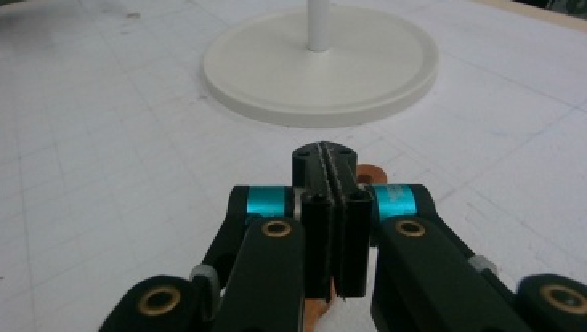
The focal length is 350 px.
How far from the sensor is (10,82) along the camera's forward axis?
31.7 centimetres

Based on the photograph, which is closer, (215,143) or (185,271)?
(185,271)

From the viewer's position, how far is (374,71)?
0.896ft

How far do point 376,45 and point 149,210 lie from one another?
22.8cm

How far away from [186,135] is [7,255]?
0.394ft

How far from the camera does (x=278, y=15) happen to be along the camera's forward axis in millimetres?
364

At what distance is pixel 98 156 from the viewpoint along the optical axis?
0.232m

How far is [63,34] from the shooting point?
1.310ft

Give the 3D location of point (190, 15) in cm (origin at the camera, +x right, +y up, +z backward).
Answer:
(-12.7, 18.4, -41.8)

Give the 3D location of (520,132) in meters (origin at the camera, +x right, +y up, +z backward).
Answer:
(0.146, 0.022, -0.226)

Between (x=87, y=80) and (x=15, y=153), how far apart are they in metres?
0.099

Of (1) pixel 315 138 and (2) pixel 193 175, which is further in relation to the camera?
(1) pixel 315 138

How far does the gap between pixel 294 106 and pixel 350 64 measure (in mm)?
73

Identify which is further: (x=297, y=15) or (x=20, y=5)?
(x=20, y=5)

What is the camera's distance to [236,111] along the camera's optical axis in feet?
0.848

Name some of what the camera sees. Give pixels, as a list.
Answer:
- spatula (368, 177)

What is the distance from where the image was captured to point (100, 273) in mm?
167

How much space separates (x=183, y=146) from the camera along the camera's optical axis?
234 mm
